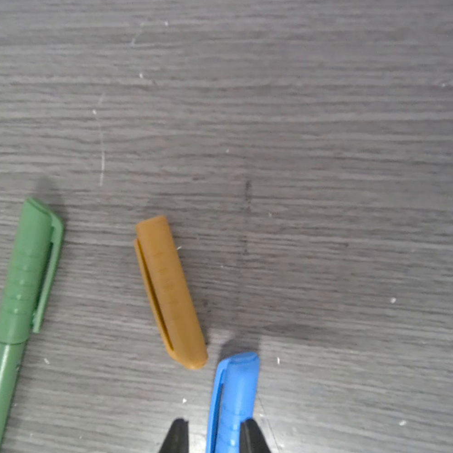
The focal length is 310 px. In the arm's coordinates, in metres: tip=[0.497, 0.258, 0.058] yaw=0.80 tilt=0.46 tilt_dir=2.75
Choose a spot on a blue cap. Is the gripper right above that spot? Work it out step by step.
Blue cap: at (234, 393)
Spot straight below the gripper: (224, 396)
Error right in the image: about 0.004 m
Error up in the image: about 0.002 m
Image right, in the arm's axes = (cos(yaw), sin(yaw)) = (cos(0.80), sin(0.80)) = (0.697, 0.717)
Image up, in the arm's axes = (-sin(yaw), cos(yaw)) = (-0.717, 0.697)
Move = error right * image right + error up * image up = 0.004 * (0.697, 0.717) + 0.002 * (-0.717, 0.697) = (0.001, 0.004) m
Target = tip + move = (0.497, 0.258) + (0.001, 0.004) = (0.498, 0.262) m
Length of the move = sqrt(0.001^2 + 0.004^2) = 0.004 m
Lined up (within 0.02 m)? 0.004 < 0.02, so yes
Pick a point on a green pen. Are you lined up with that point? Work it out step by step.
Green pen: at (33, 258)
Spot straight below the gripper: (224, 396)
Error right in the image: about -0.080 m
Error up in the image: about 0.049 m
Image right, in the arm's axes = (cos(yaw), sin(yaw)) = (cos(0.80), sin(0.80)) = (0.697, 0.717)
Image up, in the arm's axes = (-sin(yaw), cos(yaw)) = (-0.717, 0.697)
Move = error right * image right + error up * image up = -0.080 * (0.697, 0.717) + 0.049 * (-0.717, 0.697) = (-0.091, -0.023) m
Target = tip + move = (0.497, 0.258) + (-0.091, -0.023) = (0.406, 0.235) m
Length of the move = sqrt((-0.091)^2 + (-0.023)^2) = 0.094 m
Lined up (within 0.02 m)? 0.094 >= 0.02, so no
